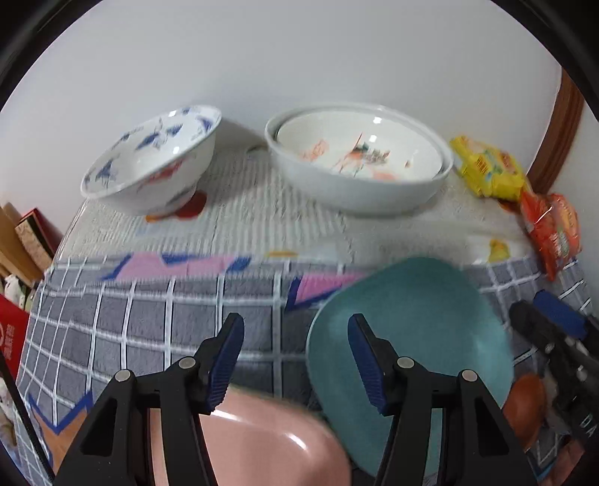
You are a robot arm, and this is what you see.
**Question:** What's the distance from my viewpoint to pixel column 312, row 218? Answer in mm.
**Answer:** 218mm

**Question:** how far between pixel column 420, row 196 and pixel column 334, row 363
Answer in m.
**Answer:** 0.150m

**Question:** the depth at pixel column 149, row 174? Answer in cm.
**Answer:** 15.0cm

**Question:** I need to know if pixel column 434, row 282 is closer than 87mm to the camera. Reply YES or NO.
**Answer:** NO

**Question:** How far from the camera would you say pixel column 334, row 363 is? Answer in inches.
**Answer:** 5.3in

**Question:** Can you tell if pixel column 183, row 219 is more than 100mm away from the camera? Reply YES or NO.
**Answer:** YES

